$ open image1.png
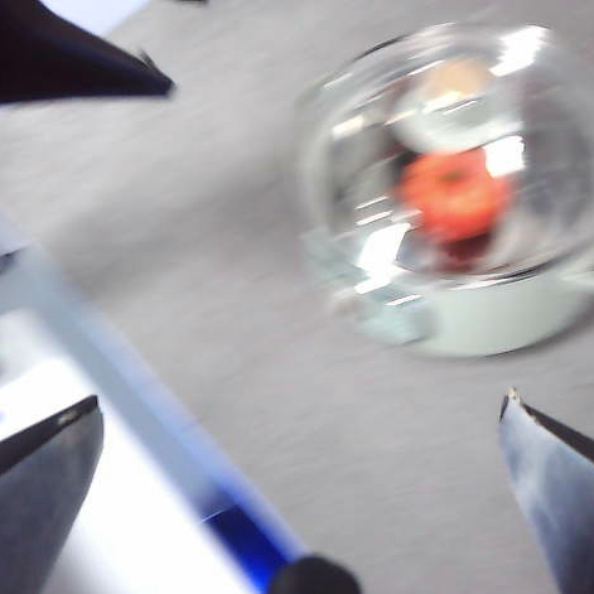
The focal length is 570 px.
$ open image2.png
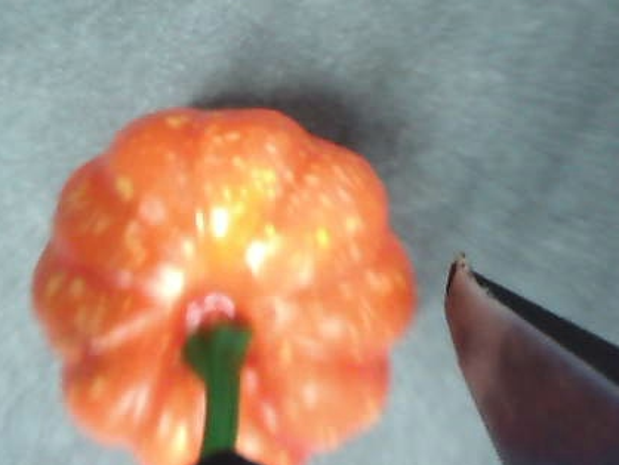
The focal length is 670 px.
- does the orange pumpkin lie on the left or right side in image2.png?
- left
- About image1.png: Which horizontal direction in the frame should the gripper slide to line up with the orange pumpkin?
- right
